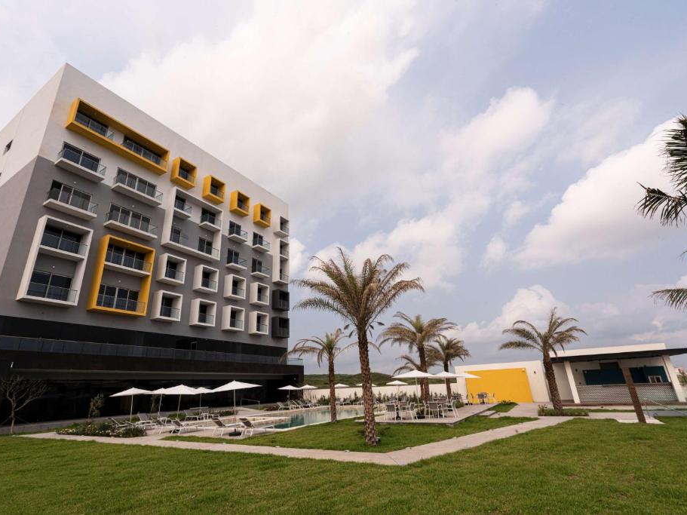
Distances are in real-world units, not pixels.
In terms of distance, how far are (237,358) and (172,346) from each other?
19.1ft

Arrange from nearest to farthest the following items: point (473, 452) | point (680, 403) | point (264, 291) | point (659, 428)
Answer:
point (473, 452) < point (659, 428) < point (680, 403) < point (264, 291)

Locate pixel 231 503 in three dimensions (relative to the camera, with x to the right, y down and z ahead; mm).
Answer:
(-1943, 4262, 6002)

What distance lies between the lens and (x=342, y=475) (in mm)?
7406

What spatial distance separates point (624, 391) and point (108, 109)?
44.3m

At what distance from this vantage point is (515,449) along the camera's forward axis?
9.66 meters

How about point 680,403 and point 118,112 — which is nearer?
point 680,403

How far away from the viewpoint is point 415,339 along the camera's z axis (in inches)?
986

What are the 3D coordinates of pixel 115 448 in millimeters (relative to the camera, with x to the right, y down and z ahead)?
(-8250, 6882, 12345)

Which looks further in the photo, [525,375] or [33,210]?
[525,375]

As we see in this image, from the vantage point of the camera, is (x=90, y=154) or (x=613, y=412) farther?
(x=90, y=154)

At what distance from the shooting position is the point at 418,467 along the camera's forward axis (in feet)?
26.3

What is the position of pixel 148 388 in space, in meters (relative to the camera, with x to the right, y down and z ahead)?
(-14.50, 9.73, 25.45)

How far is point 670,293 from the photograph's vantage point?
10337 millimetres

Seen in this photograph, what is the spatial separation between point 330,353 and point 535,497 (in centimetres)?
1599

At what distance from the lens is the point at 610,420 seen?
1547 centimetres

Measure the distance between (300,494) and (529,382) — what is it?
31.6 metres

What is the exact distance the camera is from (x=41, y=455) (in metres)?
11.1

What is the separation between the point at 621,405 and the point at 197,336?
107 ft

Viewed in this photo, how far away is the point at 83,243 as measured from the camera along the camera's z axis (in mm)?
23757

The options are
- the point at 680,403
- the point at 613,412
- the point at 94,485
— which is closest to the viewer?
the point at 94,485

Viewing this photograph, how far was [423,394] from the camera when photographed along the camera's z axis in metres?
24.2

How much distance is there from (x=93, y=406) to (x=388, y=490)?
22614mm
